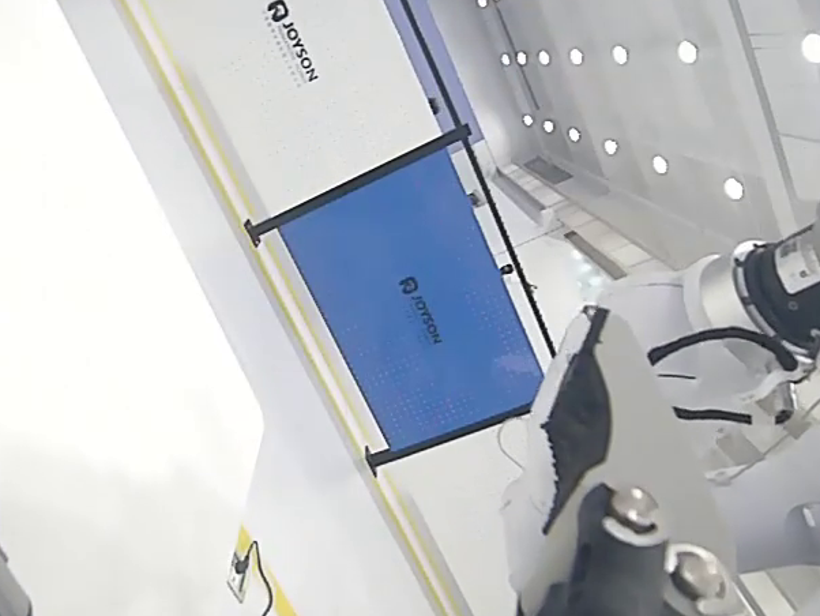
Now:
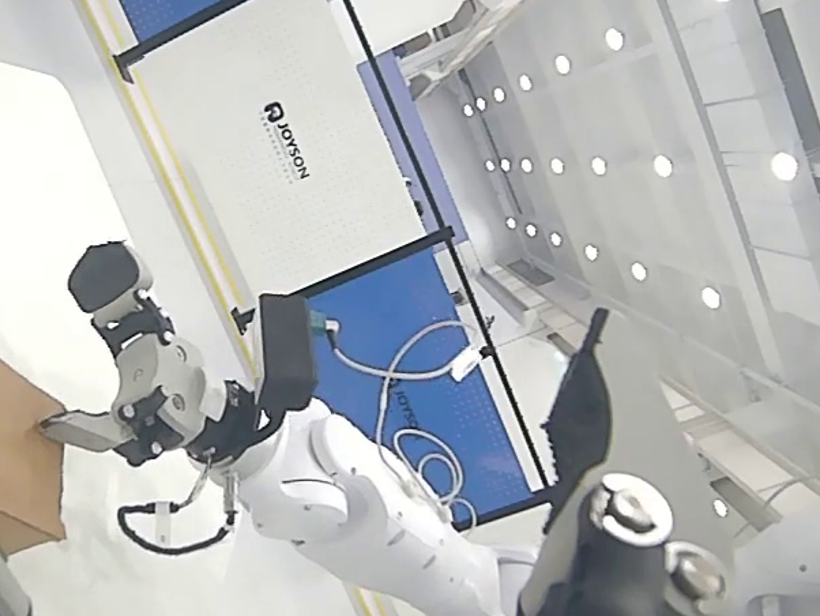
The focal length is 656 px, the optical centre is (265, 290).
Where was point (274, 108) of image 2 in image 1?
[278, 6]
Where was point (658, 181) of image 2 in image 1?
[682, 68]
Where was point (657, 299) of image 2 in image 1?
[678, 192]
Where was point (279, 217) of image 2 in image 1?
[288, 124]
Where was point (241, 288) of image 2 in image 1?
[253, 198]
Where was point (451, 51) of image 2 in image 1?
out of view
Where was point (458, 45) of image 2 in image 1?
out of view
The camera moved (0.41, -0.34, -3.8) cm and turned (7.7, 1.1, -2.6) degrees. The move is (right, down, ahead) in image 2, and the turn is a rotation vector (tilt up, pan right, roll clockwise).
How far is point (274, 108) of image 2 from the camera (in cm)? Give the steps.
Same point in image 1: (278, 6)
Lens distortion: small
With the camera's turn undone = (278, 6) rotated by (-7.7, -1.1, 2.6) degrees = (275, 106)
Disparity in y = 106 - 108 = -2 px, too small to triangulate
Depth ~ 314.9 cm
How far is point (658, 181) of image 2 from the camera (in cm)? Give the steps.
Same point in image 1: (682, 68)
Lens distortion: too large to triangulate
Depth ~ 583.2 cm
